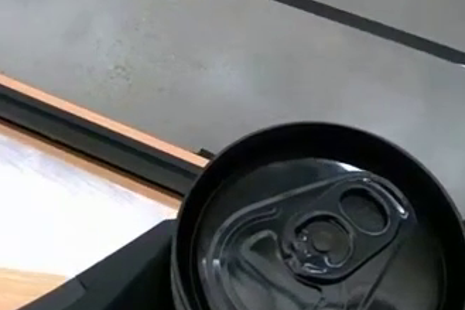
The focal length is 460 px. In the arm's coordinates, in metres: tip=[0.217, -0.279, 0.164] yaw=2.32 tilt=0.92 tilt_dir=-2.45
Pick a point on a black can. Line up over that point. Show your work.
Black can: pixel (320, 258)
Spot straight below the gripper: (312, 252)
Gap right in the picture ≈ -0.002 m
Gap up in the picture ≈ -0.010 m
Picture right, in the arm's axes = (cos(yaw), sin(yaw)) = (cos(2.32), sin(2.32)) = (-0.681, 0.732)
Picture up, in the arm's axes = (-sin(yaw), cos(yaw)) = (-0.732, -0.681)
Move = gap right × picture right + gap up × picture up = -0.002 × (-0.681, 0.732) + (-0.010) × (-0.732, -0.681) = (0.009, 0.005) m
New position = tip + move = (0.217, -0.279) + (0.009, 0.005) = (0.226, -0.274) m
Length of the move = √(0.009² + 0.005²) = 0.010 m
Lined up before the move (within 0.02 m)? 0.010 < 0.02, so yes
